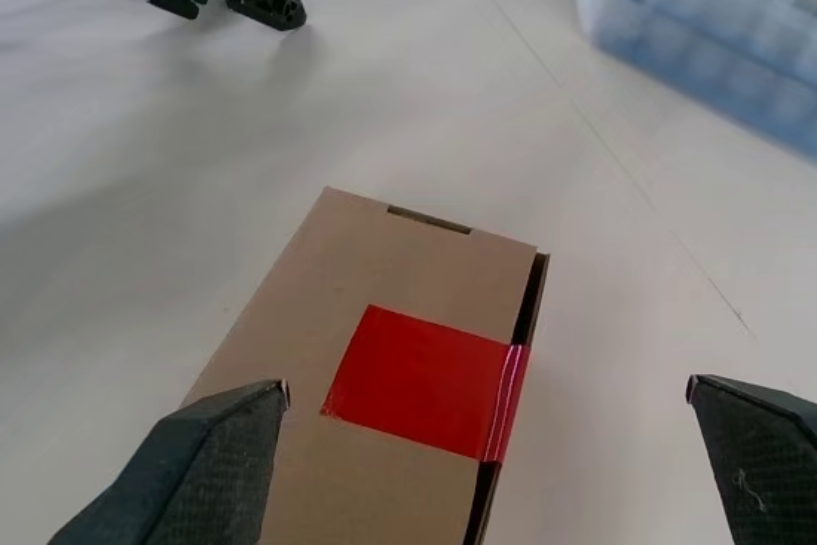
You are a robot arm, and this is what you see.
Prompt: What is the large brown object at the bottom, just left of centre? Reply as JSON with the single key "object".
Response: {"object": "cardboard box"}

Prompt: depth of the red tape @ (424, 382)
Give it in cm. Number only.
Response: 18.2

Prompt: Do you know how wide the red tape @ (424, 382) is in cm? Number only.
Response: 5.3

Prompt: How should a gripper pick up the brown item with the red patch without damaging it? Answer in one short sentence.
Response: Hold it gently by two opposite sides so it isn't crushed.

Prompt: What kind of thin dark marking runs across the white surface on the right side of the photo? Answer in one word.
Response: Line

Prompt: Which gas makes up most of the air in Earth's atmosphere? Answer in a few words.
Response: Nitrogen gas

